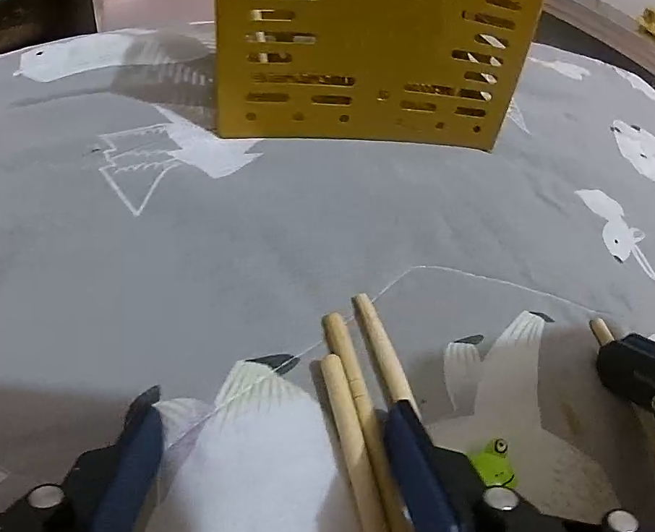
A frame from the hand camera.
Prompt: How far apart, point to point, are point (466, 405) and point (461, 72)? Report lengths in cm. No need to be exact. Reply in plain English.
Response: I'd say 16 cm.

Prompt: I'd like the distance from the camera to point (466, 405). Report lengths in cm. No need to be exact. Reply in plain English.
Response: Depth: 13 cm.

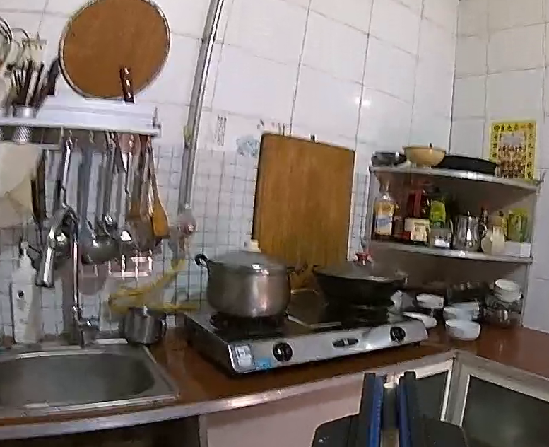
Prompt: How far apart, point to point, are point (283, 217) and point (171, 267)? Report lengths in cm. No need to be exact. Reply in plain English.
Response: I'd say 46 cm.

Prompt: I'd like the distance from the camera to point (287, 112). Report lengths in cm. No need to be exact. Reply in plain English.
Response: Depth: 164 cm.

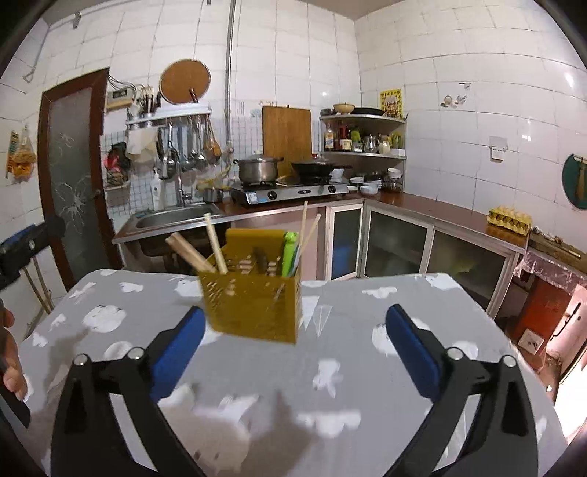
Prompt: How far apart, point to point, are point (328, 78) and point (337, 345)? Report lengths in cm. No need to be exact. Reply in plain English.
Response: I'd say 215 cm.

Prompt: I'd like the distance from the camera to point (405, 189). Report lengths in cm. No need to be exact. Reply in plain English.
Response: Depth: 177 cm.

